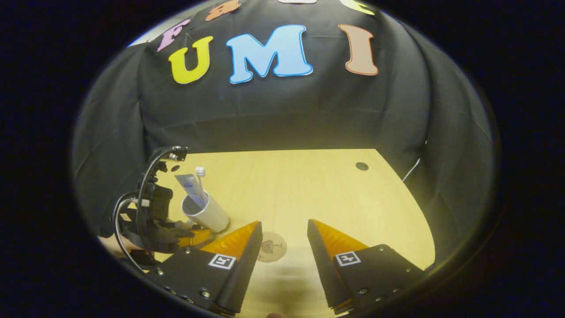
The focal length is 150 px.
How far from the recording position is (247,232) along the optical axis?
0.118 meters

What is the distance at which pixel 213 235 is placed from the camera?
0.914ft

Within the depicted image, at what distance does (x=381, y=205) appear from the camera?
12.98 inches

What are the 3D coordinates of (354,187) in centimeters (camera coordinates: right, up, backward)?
(22.8, -9.1, -40.7)

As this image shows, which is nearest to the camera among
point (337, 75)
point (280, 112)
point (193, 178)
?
point (193, 178)

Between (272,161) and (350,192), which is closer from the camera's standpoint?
(350,192)

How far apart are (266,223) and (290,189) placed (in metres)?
0.147

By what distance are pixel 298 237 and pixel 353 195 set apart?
0.218 metres

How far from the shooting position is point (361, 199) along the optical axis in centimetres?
36.2

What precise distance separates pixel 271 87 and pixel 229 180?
452 millimetres

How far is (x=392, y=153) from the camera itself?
1.740 feet

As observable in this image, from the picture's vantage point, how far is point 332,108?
0.516 metres

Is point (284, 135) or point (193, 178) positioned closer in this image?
point (193, 178)

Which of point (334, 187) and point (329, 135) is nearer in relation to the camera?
point (334, 187)

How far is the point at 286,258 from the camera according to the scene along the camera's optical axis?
0.784ft

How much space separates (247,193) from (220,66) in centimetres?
67.1

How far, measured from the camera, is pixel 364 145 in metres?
0.592

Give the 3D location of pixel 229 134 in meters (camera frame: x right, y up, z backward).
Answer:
(-0.288, 0.169, -0.699)

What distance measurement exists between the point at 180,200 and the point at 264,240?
1.123 ft

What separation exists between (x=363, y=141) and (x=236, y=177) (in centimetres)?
58.0

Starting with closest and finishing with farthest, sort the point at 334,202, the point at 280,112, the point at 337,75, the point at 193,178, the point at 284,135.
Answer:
the point at 193,178, the point at 334,202, the point at 337,75, the point at 280,112, the point at 284,135

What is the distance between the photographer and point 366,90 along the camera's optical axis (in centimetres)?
42.5

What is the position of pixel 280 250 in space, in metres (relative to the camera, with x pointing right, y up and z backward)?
(-0.007, -0.218, -0.255)
